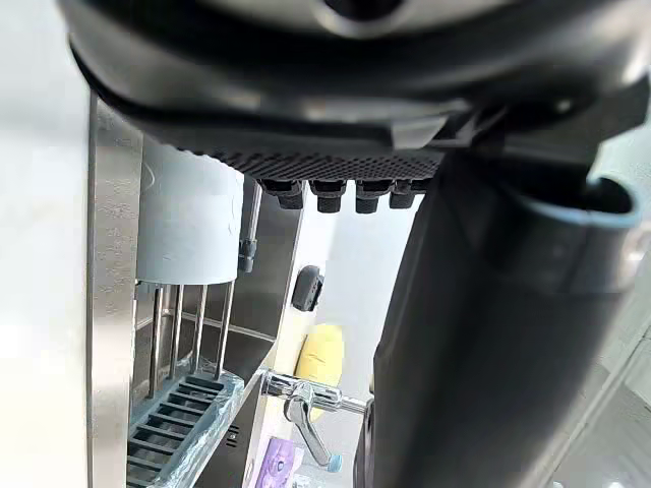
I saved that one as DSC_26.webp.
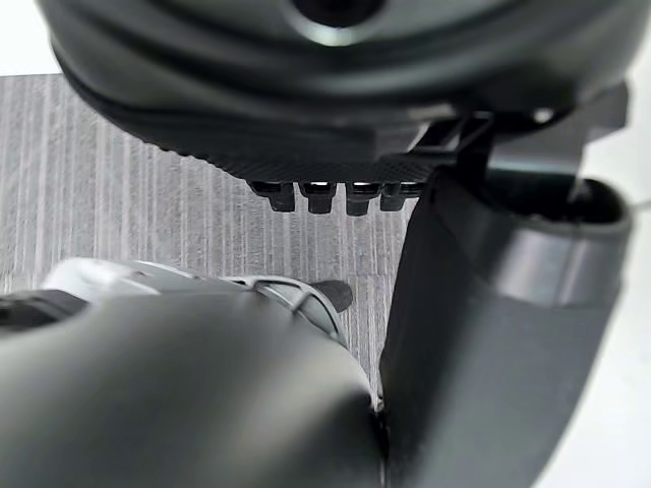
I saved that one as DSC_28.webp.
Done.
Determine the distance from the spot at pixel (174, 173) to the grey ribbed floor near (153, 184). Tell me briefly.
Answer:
It comes to 4.4 centimetres.
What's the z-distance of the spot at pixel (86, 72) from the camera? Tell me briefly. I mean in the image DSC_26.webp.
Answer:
Maybe 5.2 centimetres.
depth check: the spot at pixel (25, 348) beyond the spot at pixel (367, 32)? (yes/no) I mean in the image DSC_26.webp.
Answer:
Yes.
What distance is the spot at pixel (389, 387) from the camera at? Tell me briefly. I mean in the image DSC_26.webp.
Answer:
The spot at pixel (389, 387) sits about 6.7 centimetres away.
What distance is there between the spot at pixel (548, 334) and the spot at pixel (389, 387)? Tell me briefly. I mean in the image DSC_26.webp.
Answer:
approx 3.3 centimetres
